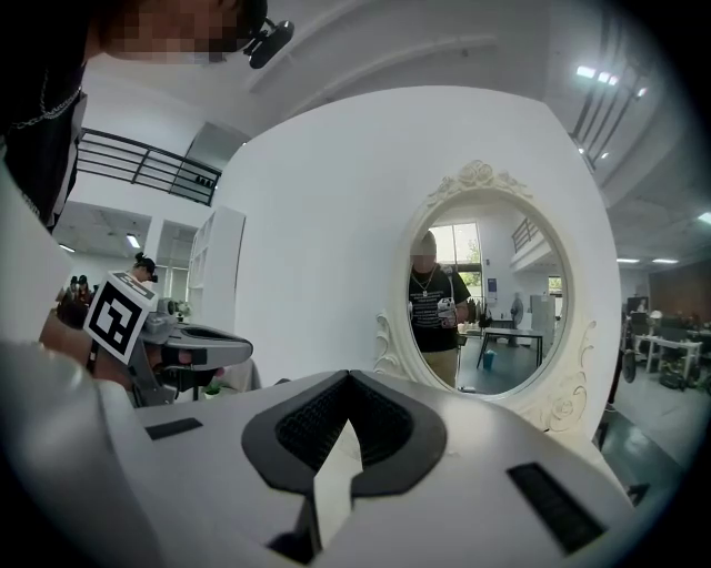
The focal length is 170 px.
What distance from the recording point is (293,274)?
761 millimetres

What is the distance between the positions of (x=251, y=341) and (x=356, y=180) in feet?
3.479

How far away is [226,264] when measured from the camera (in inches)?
41.83

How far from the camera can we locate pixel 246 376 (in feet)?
2.735

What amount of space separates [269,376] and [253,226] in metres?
0.994

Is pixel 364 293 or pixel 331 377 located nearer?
pixel 331 377

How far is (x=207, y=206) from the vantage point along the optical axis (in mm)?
2141

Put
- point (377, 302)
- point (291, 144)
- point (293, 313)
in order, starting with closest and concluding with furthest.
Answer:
point (377, 302) < point (293, 313) < point (291, 144)

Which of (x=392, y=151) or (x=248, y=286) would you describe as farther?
(x=248, y=286)

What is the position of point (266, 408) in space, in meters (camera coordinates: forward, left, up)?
(0.062, 0.040, -0.056)

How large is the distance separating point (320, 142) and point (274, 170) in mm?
459

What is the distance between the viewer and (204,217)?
2139 millimetres

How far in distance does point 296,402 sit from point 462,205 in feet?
1.844

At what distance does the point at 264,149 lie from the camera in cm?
125.0

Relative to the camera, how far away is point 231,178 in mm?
1705

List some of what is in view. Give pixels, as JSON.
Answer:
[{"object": "mirror", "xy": [489, 294]}]

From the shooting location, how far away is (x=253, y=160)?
1352 mm

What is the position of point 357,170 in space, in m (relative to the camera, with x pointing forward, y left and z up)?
(0.620, -0.018, 0.486)
